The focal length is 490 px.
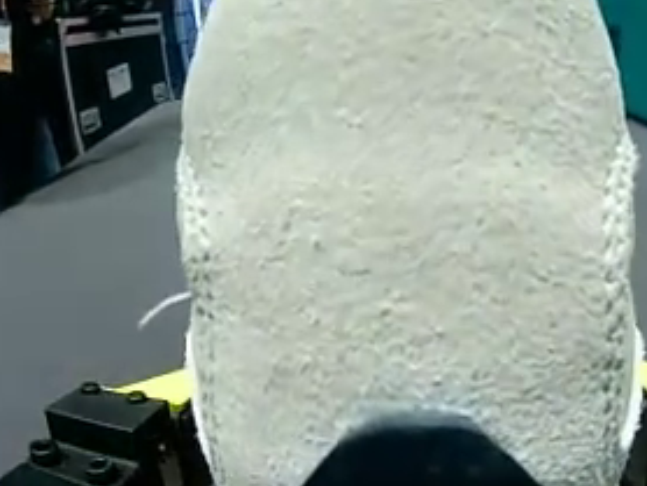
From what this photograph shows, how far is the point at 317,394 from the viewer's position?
0.059 m

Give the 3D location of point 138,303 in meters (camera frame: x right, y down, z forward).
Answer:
(-0.089, 0.030, 0.225)

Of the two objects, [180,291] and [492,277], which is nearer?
[492,277]

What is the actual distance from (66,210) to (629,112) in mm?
522

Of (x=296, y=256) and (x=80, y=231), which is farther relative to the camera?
(x=80, y=231)

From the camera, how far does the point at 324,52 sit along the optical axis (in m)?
0.057

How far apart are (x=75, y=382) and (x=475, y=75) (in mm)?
184

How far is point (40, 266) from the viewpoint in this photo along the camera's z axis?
0.279 m

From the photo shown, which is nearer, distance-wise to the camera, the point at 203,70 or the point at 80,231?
the point at 203,70

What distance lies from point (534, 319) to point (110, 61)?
2486 mm

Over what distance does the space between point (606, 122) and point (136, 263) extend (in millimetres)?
256

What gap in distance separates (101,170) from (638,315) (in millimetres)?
491

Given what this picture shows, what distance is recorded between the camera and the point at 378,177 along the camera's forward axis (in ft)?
0.186

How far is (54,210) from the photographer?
0.381 meters

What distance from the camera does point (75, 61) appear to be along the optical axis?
1.835m

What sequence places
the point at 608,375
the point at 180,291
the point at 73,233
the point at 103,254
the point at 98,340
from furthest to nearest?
the point at 73,233 → the point at 103,254 → the point at 180,291 → the point at 98,340 → the point at 608,375

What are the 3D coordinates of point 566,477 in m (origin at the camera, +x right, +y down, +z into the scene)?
(0.029, 0.032, 0.053)

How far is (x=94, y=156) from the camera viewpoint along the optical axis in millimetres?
555

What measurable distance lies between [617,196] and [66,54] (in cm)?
218.2

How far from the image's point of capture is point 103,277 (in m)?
0.255

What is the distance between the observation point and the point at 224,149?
63mm

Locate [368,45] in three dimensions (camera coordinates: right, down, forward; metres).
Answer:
(0.005, -0.024, 0.056)

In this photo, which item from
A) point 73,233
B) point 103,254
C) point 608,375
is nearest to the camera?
point 608,375
